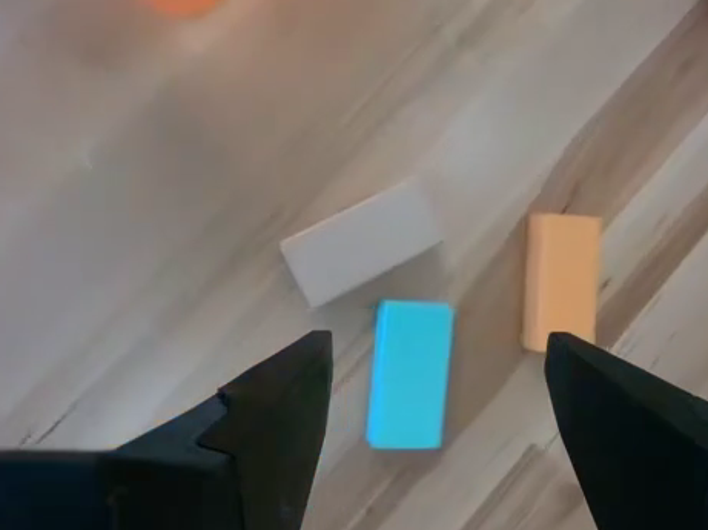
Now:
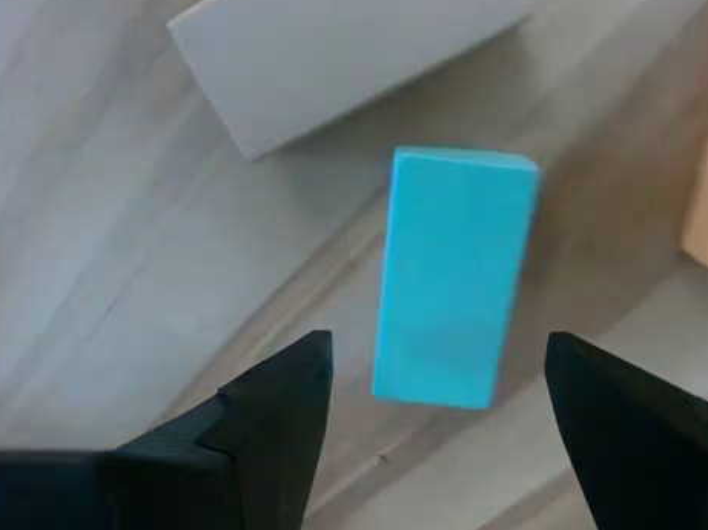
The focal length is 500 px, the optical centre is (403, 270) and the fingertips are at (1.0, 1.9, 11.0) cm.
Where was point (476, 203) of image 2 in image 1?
[431, 324]
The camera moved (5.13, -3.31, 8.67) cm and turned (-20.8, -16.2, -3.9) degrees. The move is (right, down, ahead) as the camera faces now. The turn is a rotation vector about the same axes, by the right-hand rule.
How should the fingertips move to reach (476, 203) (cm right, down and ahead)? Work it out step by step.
In image 1: (431, 324)
Lens distortion: small
Corrected for the turn = (431, 324) rotated by (20.8, 16.2, 3.9) degrees = (586, 143)
Shift in x = 586 - 476 = 110 px
Pixels from centre = 586 - 403 = 183 px
Depth = (focal length * move right - pixels from centre * move ahead) / shift = (500 * 5.13 - 183 * 8.67) / 110 = (2565 - 1586.61) / 110 = 978.39 / 110 = 8.9 cm
Right of the camera = (x - centre x) * depth / focal length = (476 - 403) * 8.9 / 500 = 1.3 cm
Down from the camera = (y - centre y) * depth / focal length = (203 - 270) * 8.9 / 500 = -1.2 cm
From the fingertips = (right, down, depth) - fingertips = (1.3, -1.2, 8.9) - (1.0, 1.9, 11.0) = (0.3, -3.1, -2.1) cm
Between the fingers? no
